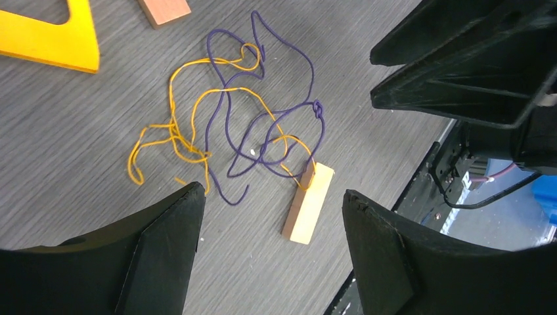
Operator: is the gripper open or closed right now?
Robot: It's open.
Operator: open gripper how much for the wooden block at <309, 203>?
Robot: From the image, the width of the wooden block at <309, 203> is estimated at 1.1 inches.
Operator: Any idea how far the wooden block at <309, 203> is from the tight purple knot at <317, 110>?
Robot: The estimated distance from the tight purple knot at <317, 110> to the wooden block at <309, 203> is 3.5 inches.
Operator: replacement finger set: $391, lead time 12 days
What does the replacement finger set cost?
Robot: The replacement finger set costs $391.
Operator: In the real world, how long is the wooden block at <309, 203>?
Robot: Based on the photo, the length of the wooden block at <309, 203> is estimated at 3.0 inches.
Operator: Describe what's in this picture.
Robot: Dark gripper fingers reach over a grey table with tangled purple and yellow-orange strings, a couple of wooden blocks and part of a yellow object.
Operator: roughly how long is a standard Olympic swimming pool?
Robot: An Olympic swimming pool is 50 metres long.
